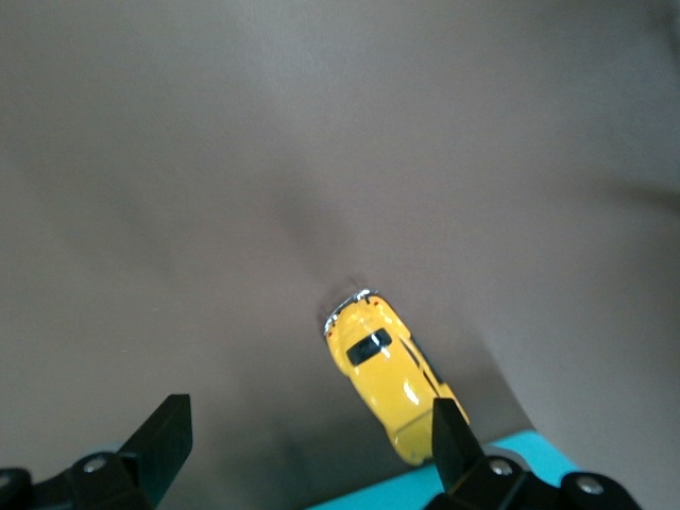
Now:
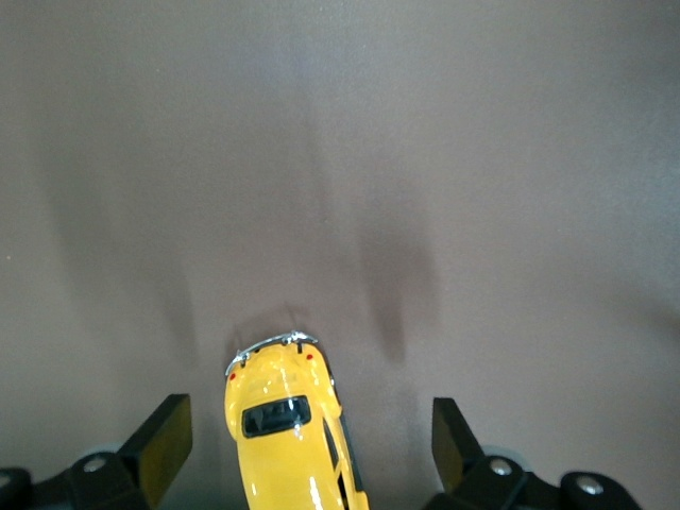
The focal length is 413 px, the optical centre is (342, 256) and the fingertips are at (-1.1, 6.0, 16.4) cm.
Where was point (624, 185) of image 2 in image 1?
[556, 105]
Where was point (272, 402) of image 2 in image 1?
[361, 340]
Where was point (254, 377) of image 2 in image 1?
[344, 329]
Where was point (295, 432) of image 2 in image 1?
[384, 354]
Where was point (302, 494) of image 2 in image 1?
[403, 395]
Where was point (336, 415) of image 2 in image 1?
[407, 336]
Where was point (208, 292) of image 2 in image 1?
[292, 286]
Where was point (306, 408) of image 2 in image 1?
[386, 335]
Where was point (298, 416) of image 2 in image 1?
[382, 342]
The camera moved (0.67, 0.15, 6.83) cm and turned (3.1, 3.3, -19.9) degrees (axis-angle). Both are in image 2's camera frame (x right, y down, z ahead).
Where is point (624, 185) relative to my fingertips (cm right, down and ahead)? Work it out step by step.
Match in image 1: (556, 105)
Lens distortion: small
Without the rotation = (556, 105) rotated by (-3.1, -3.3, 19.9) degrees = (557, 207)
Disparity in x = 557 - 624 = -67 px
Pixels from centre = 557 - 342 = 215 px
Depth = (focal length · move right - pixels from centre · move ahead) / disparity = (413 · 0.67 - 215 · 6.83) / (-67) = (276.71 - 1468.45) / (-67) = -1191.74 / (-67) = 17.8 cm
Right of the camera ≈ 12.3 cm
Down from the camera ≈ -3.1 cm
From the fingertips = (right, down, depth) - fingertips = (12.3, -3.1, 17.8) - (-1.1, 6.0, 16.4) = (13.4, -9.1, 1.4) cm
Between the fingers? no
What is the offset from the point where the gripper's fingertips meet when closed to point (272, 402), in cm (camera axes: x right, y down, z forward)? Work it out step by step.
Match in image 1: (361, 340)
Lens distortion: small
Without the rotation = (361, 340) rotated by (-3.1, -3.3, 19.9) degrees = (304, 361)
Disparity in y = 361 - 402 = -41 px
Pixels from centre = 361 - 256 = 105 px
Depth = (focal length · move down - pixels from centre · move ahead) / disparity = (413 · 0.15 - 105 · 6.83) / (-41) = (61.95 - 717.15) / (-41) = -655.2 / (-41) = 16.0 cm
Right of the camera = (x - centre x) · depth / focal length = (272 - 342) · 16.0 / 413 = -2.7 cm
Down from the camera = (y - centre y) · depth / focal length = (402 - 256) · 16.0 / 413 = 5.7 cm
From the fingertips = (right, down, depth) - fingertips = (-2.7, 5.7, 16.0) - (-1.1, 6.0, 16.4) = (-1.6, -0.3, -0.4) cm
Between the fingers? yes
